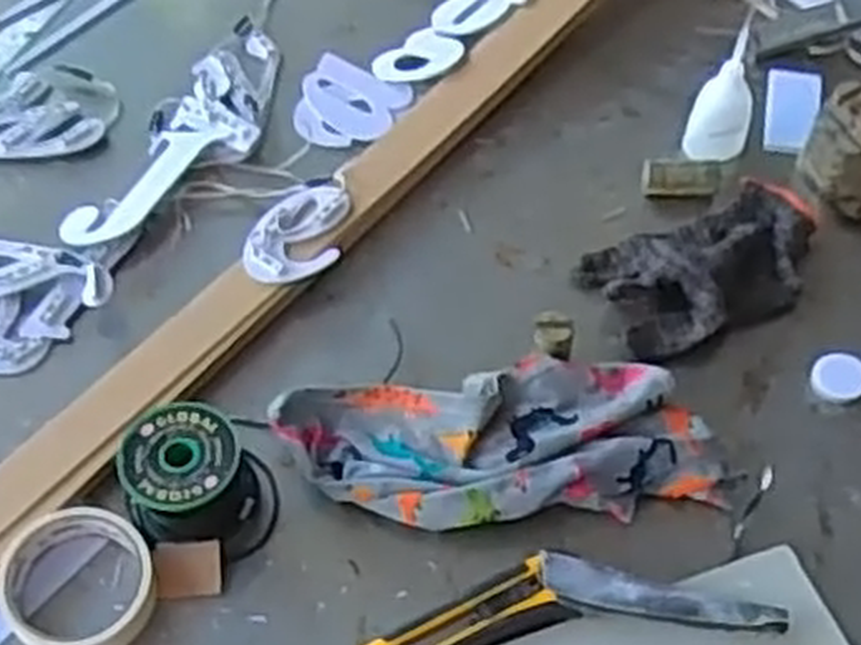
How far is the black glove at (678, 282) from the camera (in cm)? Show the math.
Opposite edges: (614, 311), (815, 222)
Real size: about 14.8 cm
Apparent size = sqrt((815 - 614)^2 + (311 - 222)^2) = 220 px
Focal length: about 1190 px
Depth = focal length * real size / apparent size = 1190 * 14.8 / 220 = 80.1 cm
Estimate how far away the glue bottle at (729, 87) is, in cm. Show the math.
Opposite edges: (753, 12), (702, 161)
Real size: about 10.9 cm
Apparent size = sqrt((753 - 702)^2 + (161 - 12)^2) = 157 px
Depth = focal length * real size / apparent size = 1190 * 10.9 / 157 = 82.6 cm
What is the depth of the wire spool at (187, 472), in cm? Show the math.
Opposite edges: (116, 475), (258, 476)
Real size: about 8.5 cm
Apparent size = sqrt((258 - 116)^2 + (476 - 475)^2) = 142 px
Depth = focal length * real size / apparent size = 1190 * 8.5 / 142 = 71.2 cm
